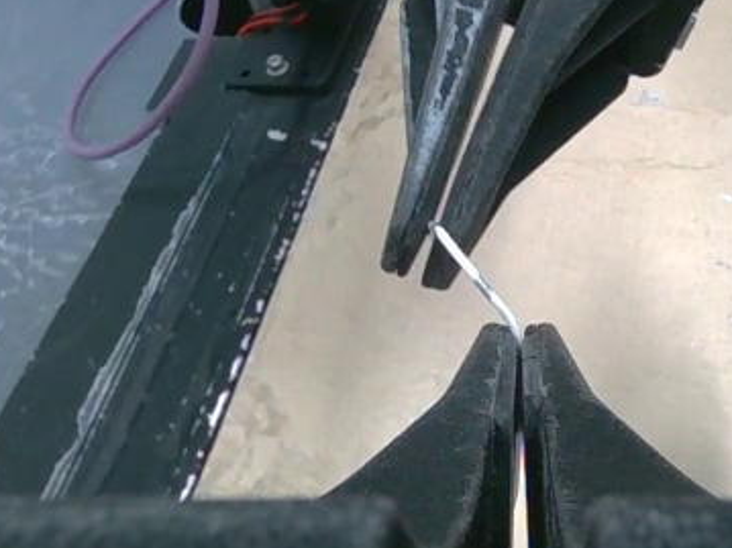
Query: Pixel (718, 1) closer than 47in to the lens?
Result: yes
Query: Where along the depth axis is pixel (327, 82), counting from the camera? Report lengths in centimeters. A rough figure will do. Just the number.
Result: 54
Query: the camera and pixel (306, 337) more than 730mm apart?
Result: no
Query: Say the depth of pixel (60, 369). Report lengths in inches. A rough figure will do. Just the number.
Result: 19
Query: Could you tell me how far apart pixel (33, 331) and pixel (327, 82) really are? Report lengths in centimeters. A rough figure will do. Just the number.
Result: 21
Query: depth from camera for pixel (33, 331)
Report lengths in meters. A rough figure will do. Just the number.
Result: 0.49
